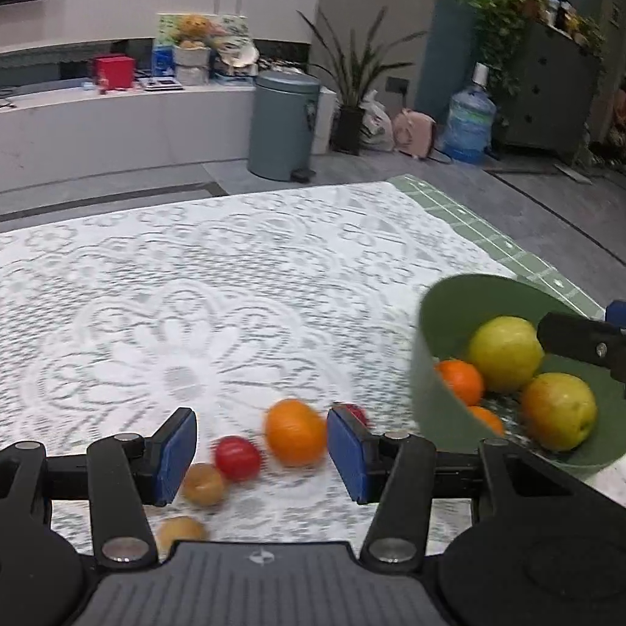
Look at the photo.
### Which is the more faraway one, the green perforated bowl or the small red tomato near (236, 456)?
the green perforated bowl

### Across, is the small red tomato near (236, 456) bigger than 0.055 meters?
no

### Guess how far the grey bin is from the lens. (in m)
1.523 meters

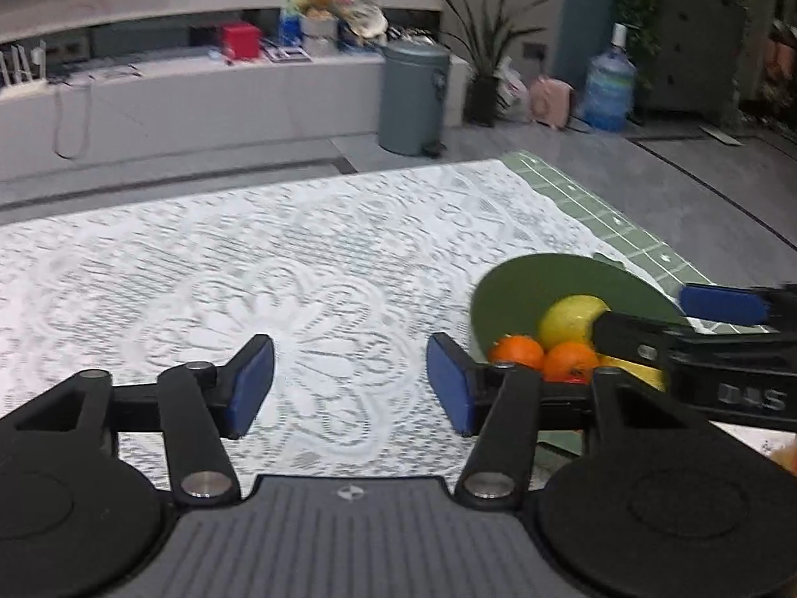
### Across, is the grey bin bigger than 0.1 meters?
yes

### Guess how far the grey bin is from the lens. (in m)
1.636 meters

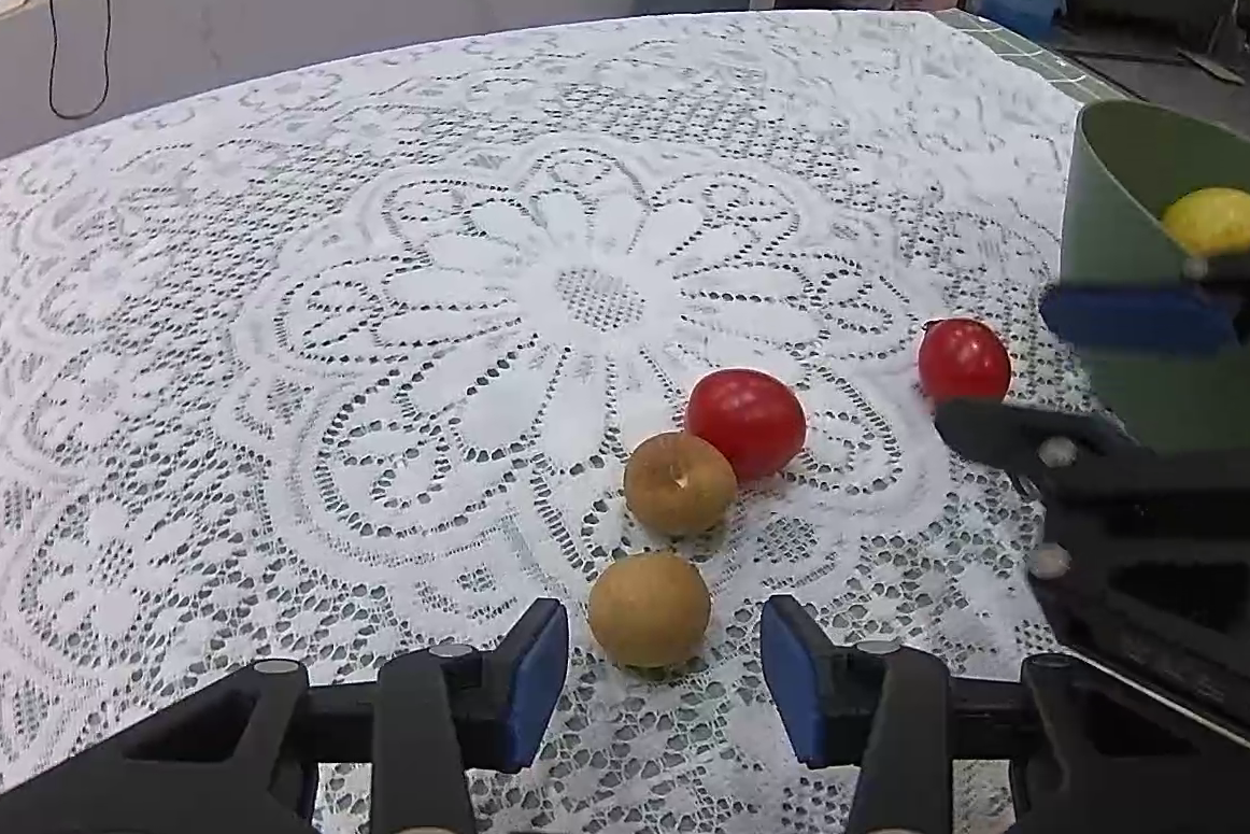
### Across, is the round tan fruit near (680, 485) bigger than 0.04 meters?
no

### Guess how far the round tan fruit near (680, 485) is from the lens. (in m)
0.194 meters

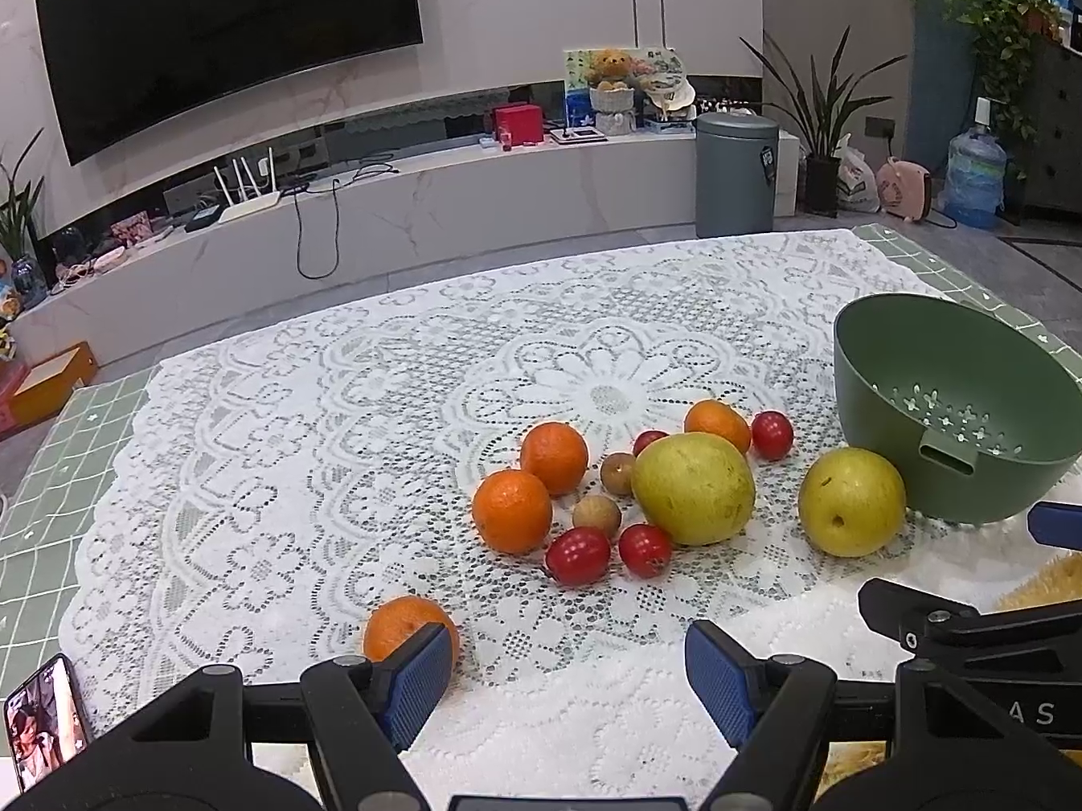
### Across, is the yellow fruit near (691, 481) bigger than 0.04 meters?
yes

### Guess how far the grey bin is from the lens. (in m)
1.473 meters

